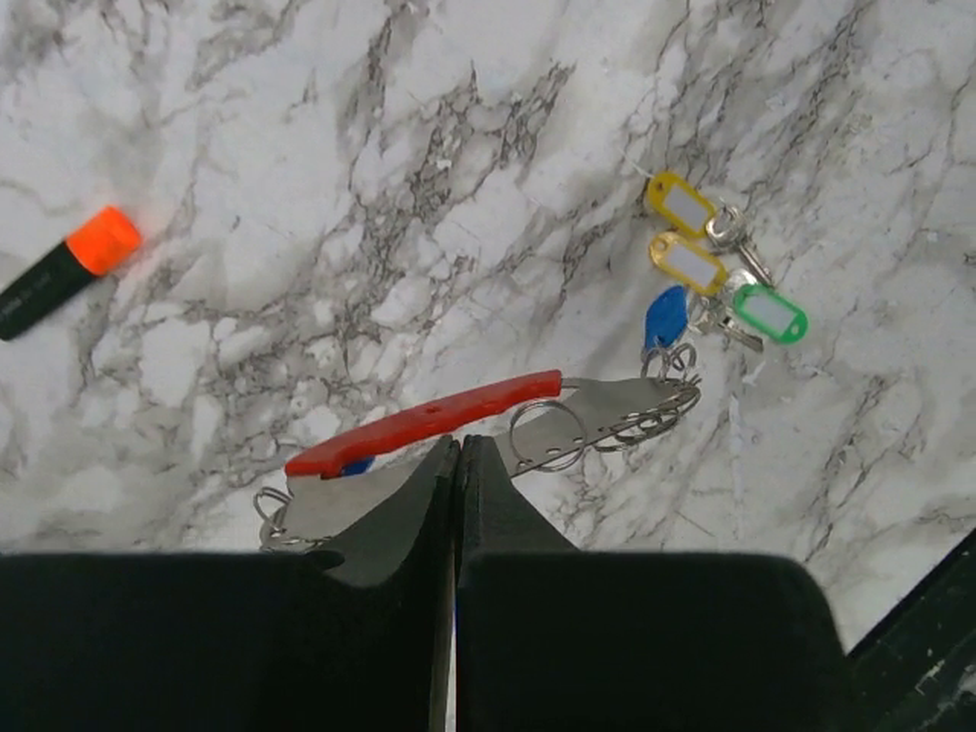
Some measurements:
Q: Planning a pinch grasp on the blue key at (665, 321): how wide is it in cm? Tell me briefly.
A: The blue key at (665, 321): about 2.4 centimetres.
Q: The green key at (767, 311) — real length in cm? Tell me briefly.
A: Around 5.0 centimetres, longest side.
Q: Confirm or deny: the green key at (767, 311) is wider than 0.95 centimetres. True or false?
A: true
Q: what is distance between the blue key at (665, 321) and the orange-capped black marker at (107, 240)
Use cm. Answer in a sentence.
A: They're about 32.6 centimetres apart.
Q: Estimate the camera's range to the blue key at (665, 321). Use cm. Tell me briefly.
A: 35.5 centimetres from the camera.
